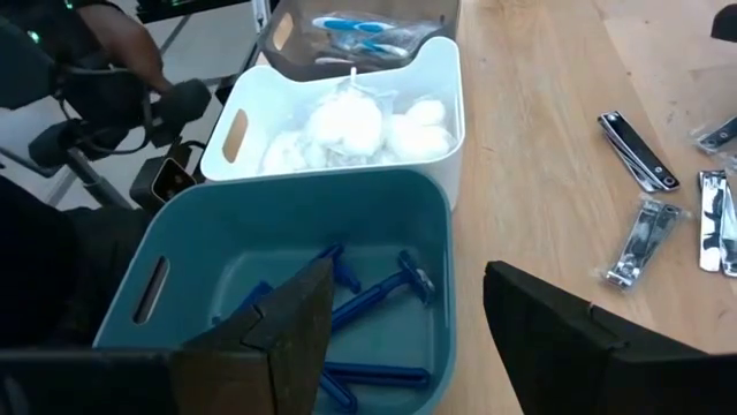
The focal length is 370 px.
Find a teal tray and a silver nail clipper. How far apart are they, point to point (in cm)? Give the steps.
Teal tray: pixel (238, 231), depth ≈ 29.8 cm
Silver nail clipper: pixel (656, 179), depth ≈ 27.3 cm
Gap in the image plane ≈ 32.0 cm
Depth gap = 29.8 - 27.3 = 2.5 cm
Distance = sqrt(gap in the image plane^2 + depth gap^2) = sqrt(32.0^2 + 2.5^2) = 32.1 cm
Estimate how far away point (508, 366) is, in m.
0.089
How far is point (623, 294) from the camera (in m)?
0.236
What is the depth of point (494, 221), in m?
0.288
